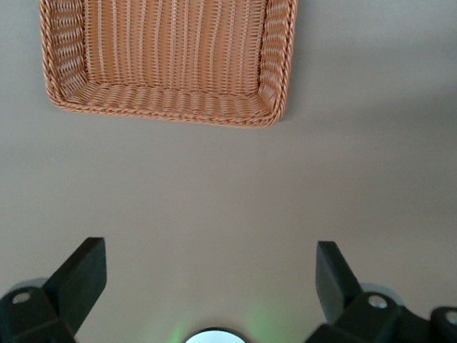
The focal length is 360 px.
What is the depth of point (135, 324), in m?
0.680
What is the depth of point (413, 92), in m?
0.566
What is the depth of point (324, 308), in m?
0.136
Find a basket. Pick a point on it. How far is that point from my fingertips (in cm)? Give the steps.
Where the fingertips would meet: at (211, 260), depth ≈ 16.4 cm
Basket: at (166, 28), depth ≈ 54.4 cm
Forward = object depth - fingertip depth = 54.4 - 16.4 = 38.0 cm
Right of the fingertips ≈ -9.2 cm
Down from the fingertips ≈ -20.9 cm
Straight-line distance = √(forward² + right² + down²) = √(38.0² + (-9.2)² + (-20.9)²) = 44.3 cm
